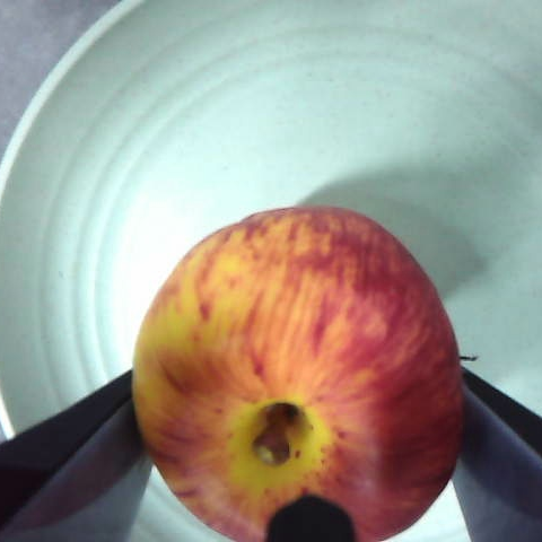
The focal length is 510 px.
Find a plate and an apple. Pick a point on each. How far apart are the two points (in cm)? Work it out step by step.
Plate: at (486, 127), depth ≈ 13.8 cm
Apple: at (297, 369), depth ≈ 8.3 cm
Offset across the image ≈ 7.4 cm
Depth offset = 13.8 − 8.3 = 5.5 cm
Straight-line distance = √(offset across the image² + depth offset²) = √(7.4² + 5.5²) = 9.2 cm
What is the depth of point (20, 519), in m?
0.070
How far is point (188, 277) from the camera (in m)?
0.091
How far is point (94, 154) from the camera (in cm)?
14.4
